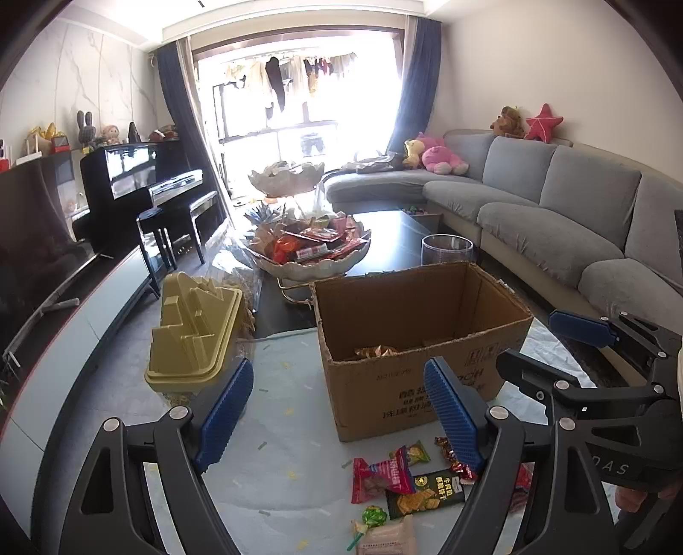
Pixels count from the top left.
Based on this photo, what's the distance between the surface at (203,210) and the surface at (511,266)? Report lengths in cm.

223

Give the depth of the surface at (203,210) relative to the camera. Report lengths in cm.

194

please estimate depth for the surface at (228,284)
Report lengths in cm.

50

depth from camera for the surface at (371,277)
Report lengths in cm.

34

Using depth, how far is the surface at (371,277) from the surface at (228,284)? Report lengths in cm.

31

